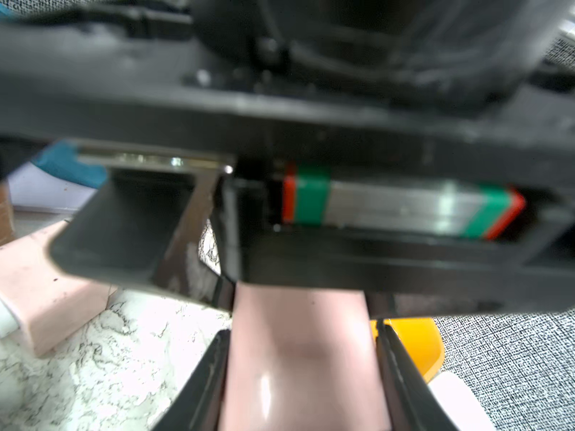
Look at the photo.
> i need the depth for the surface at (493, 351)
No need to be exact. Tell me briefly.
Looks like 424 mm.
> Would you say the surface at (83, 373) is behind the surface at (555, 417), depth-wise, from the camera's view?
No
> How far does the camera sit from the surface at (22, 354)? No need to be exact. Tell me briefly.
The depth is 196 mm.
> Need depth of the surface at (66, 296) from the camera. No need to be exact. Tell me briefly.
Roughly 169 mm from the viewpoint.
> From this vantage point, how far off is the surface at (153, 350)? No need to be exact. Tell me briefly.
The camera is 240 mm from the surface at (153, 350).
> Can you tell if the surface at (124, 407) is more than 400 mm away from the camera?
No
